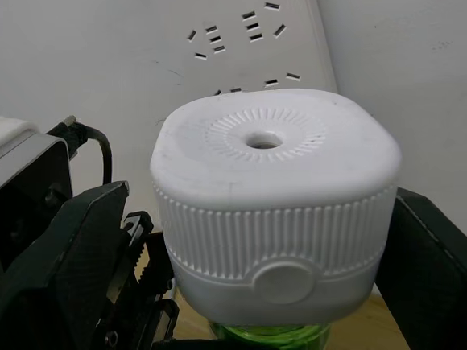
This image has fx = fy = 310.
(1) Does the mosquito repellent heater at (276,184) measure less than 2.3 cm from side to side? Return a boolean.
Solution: False
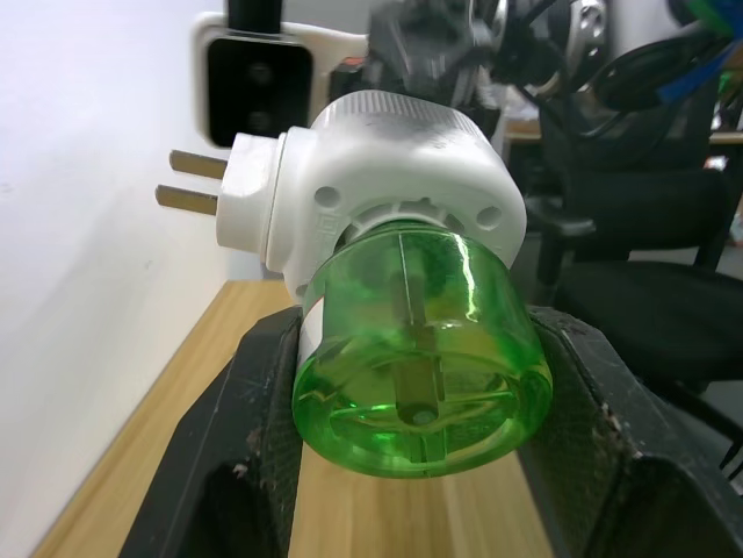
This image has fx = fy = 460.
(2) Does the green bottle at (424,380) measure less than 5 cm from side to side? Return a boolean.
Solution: True
